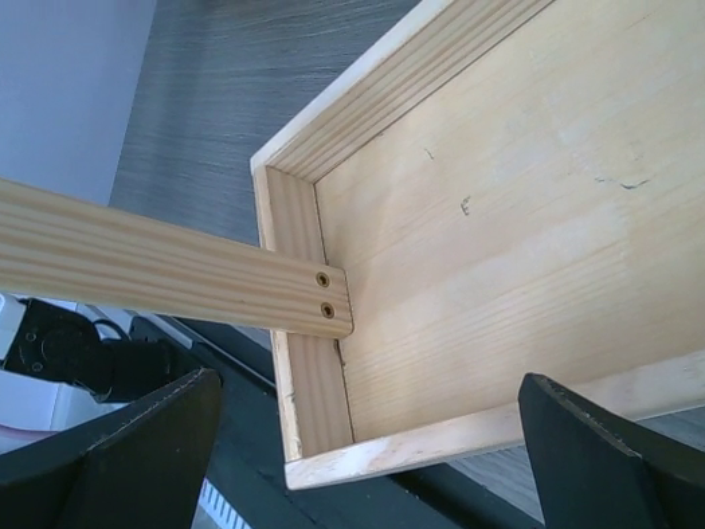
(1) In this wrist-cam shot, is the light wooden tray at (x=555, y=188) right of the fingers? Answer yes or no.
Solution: Yes
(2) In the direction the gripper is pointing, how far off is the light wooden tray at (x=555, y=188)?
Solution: Approximately 5.7 inches
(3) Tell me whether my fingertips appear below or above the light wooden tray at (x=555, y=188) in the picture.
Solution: Below
